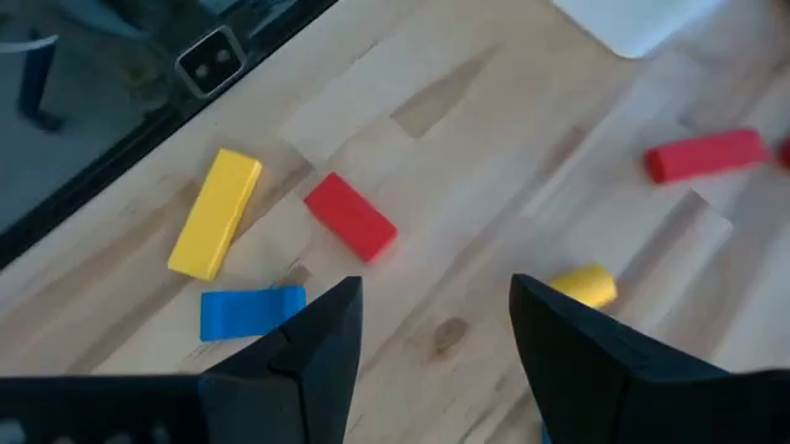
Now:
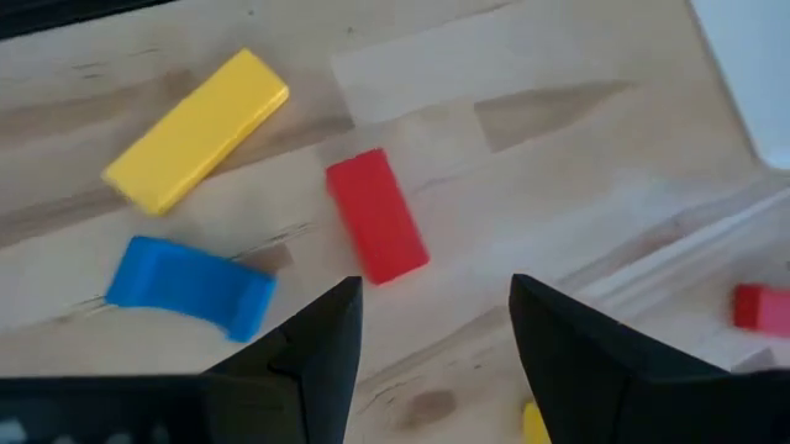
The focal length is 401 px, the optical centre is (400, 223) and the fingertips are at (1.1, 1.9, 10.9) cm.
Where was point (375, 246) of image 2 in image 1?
[357, 238]
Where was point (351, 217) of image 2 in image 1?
[333, 226]
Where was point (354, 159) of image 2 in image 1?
[319, 187]
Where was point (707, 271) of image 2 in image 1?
[617, 152]
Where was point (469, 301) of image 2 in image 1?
[443, 249]
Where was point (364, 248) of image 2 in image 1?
[350, 242]
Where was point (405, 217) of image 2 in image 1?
[368, 209]
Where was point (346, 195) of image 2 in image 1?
[324, 213]
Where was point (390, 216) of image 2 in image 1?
[358, 213]
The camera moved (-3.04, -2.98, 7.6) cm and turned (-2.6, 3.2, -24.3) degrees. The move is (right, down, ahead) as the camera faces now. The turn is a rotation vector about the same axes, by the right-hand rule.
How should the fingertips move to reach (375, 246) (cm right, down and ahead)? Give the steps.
Match in image 1: (357, 238)
Lens distortion: small
Without the rotation = (357, 238) rotated by (2.6, -3.2, 24.3) degrees = (336, 196)
Parallax in y = 196 − 246 = -50 px
Pixels from centre = 196 − 223 = -27 px
Depth = (focal length × move down − pixels from centre × move ahead) ÷ parallax = (401 × (-2.98) − (-27) × 7.6) ÷ (-50) = (-1194.98 − (-205.2)) ÷ (-50) = -989.78 ÷ (-50) = 19.8 cm
Right of the camera = (x − centre x) × depth ÷ focal length = (375 − 400) × 19.8 ÷ 401 = -1.2 cm
Down from the camera = (y − centre y) × depth ÷ focal length = (246 − 223) × 19.8 ÷ 401 = 1.1 cm
From the fingertips = (right, down, depth) − fingertips = (-1.2, 1.1, 19.8) − (1.1, 1.9, 10.9) = (-2.3, -0.8, 8.9) cm
Between the fingers? no
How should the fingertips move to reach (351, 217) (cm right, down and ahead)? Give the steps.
Match in image 1: (333, 226)
Lens distortion: small
Without the rotation = (333, 226) rotated by (2.6, -3.2, 24.3) degrees = (319, 175)
Parallax in y = 175 − 217 = -42 px
Pixels from centre = 175 − 223 = -48 px
Depth = (focal length × move down − pixels from centre × move ahead) ÷ parallax = (401 × (-2.98) − (-48) × 7.6) ÷ (-42) = (-1194.98 − (-364.8)) ÷ (-42) = -830.18 ÷ (-42) = 19.8 cm
Right of the camera = (x − centre x) × depth ÷ focal length = (351 − 400) × 19.8 ÷ 401 = -2.4 cm
Down from the camera = (y − centre y) × depth ÷ focal length = (217 − 223) × 19.8 ÷ 401 = -0.3 cm
From the fingertips = (right, down, depth) − fingertips = (-2.4, -0.3, 19.8) − (1.1, 1.9, 10.9) = (-3.5, -2.2, 8.9) cm
Between the fingers? no
